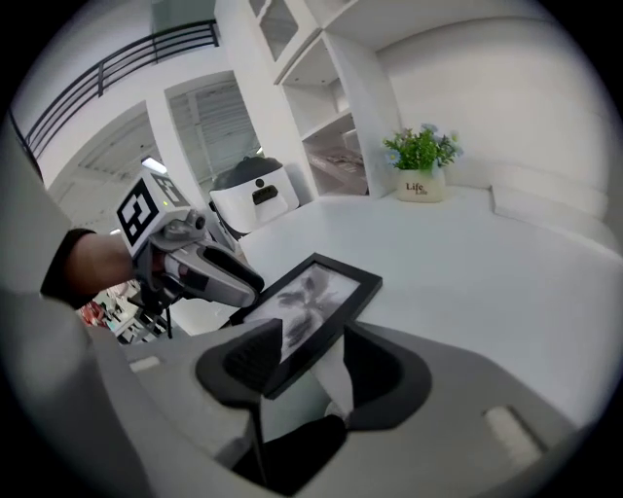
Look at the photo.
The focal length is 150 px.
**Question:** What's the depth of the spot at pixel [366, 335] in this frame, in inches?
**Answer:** 3.1 inches

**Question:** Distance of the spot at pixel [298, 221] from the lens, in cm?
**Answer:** 45.4 centimeters

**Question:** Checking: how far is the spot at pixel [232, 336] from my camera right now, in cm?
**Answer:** 7.1 centimeters

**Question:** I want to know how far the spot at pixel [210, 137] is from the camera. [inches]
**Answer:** 95.7 inches

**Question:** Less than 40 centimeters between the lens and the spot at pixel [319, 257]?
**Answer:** yes

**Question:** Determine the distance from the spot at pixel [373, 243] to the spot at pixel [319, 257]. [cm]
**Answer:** 9.6 centimeters

